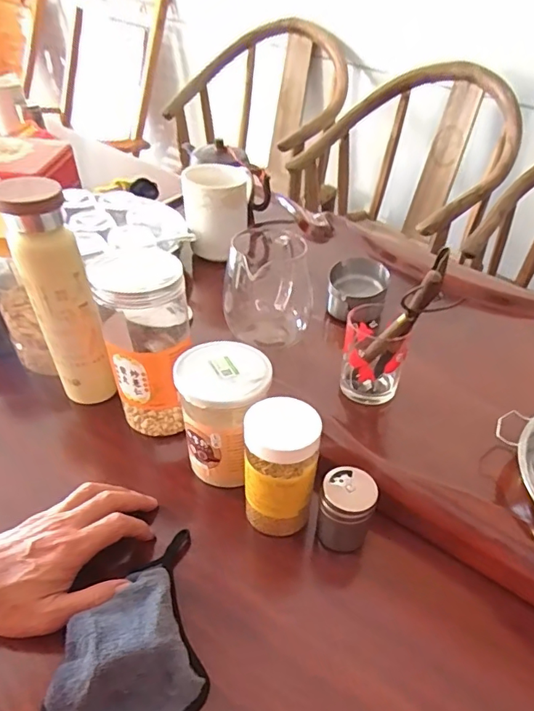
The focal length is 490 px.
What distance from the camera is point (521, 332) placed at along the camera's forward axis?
623mm

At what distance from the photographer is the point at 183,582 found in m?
0.39

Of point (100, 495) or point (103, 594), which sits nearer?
point (103, 594)

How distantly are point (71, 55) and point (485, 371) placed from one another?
2.02 m

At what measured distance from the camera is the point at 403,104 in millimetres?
1356

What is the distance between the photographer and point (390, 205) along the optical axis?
151.3cm

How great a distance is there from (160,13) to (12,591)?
1745 mm

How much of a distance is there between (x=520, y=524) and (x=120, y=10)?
5.881ft

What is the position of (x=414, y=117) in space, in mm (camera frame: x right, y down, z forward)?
(366, -519, 1373)

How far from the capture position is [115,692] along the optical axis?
293 millimetres

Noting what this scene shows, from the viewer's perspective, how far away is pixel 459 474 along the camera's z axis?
18.29 inches

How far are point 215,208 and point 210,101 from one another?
3.785 ft

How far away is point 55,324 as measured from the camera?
1.588 feet

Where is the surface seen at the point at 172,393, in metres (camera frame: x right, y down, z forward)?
(-0.088, 0.048, 0.482)

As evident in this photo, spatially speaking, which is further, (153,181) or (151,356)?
(153,181)

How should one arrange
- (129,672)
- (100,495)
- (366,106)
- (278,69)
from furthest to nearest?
1. (278,69)
2. (366,106)
3. (100,495)
4. (129,672)

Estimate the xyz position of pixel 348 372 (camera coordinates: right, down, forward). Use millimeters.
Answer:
(88, 31, 527)

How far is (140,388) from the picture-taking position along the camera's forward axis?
48.0 cm

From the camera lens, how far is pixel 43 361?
0.57 metres

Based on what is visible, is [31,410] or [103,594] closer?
[103,594]

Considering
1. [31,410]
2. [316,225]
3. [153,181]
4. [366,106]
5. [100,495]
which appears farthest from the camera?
[366,106]

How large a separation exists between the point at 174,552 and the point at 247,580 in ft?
0.23

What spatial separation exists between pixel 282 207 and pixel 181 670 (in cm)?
71.2
